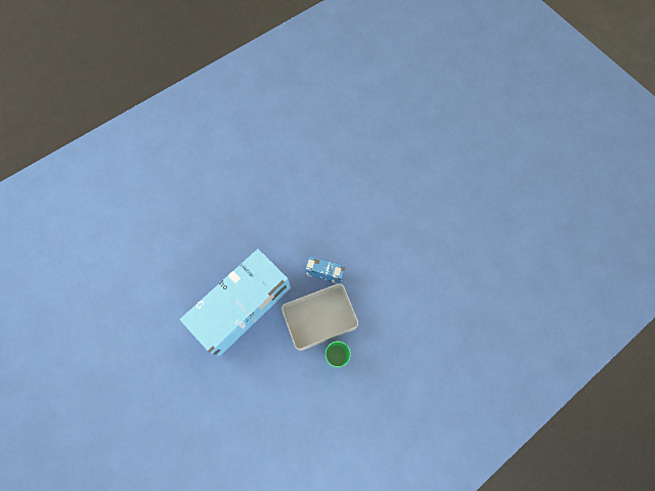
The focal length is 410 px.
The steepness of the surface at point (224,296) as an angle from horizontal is 0 degrees.
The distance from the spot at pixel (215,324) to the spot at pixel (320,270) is 232 millimeters.
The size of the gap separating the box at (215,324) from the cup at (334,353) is 146 millimeters.
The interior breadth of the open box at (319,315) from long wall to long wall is 94 millimeters.
